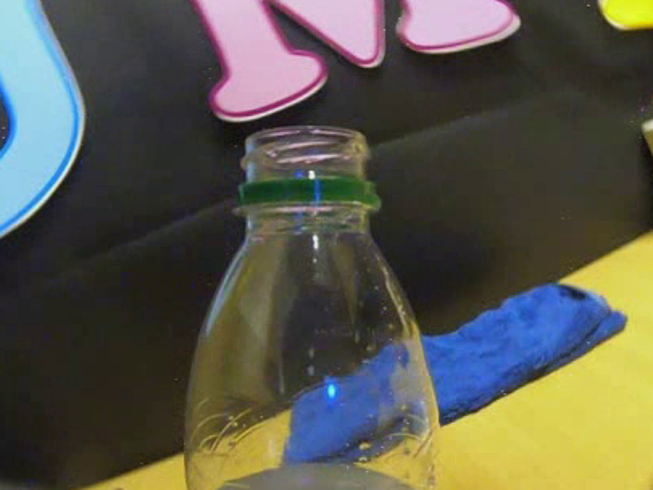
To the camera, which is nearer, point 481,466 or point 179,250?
point 481,466

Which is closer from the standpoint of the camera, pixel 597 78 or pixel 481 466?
pixel 481 466

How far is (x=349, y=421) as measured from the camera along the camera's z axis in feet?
0.294

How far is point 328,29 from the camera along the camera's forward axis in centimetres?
45.4

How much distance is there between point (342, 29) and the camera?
1.497ft

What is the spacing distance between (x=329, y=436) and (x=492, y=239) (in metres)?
0.480

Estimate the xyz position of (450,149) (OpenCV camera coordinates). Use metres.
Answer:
(0.124, -0.112, 0.503)

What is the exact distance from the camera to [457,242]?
523 millimetres

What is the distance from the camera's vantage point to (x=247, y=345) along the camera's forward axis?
0.095 metres

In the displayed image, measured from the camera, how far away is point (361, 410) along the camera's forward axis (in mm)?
91

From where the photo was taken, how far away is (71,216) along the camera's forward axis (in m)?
0.436

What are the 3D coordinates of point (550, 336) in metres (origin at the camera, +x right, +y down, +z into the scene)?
(0.199, 0.085, 0.418)

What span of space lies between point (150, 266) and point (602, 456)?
1.351 ft

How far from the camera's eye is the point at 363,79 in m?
0.471

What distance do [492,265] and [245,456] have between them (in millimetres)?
489

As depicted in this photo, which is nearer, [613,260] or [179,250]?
[179,250]

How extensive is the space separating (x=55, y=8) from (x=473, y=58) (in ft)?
1.373

